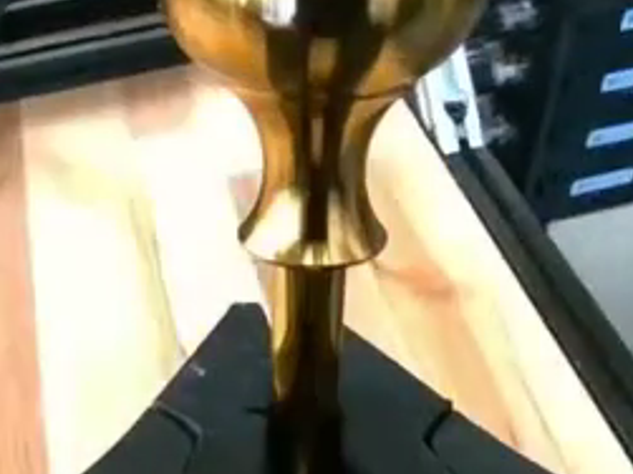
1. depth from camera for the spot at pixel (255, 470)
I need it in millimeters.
66 mm or so.
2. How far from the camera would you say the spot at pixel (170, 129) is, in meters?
Looks like 0.390 m.
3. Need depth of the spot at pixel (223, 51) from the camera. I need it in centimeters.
Roughly 7.3 cm.
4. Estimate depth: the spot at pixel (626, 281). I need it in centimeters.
Around 140.7 cm.
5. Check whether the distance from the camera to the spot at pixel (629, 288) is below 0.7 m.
No.
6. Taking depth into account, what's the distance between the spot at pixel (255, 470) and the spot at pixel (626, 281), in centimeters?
Approximately 143.2 cm.
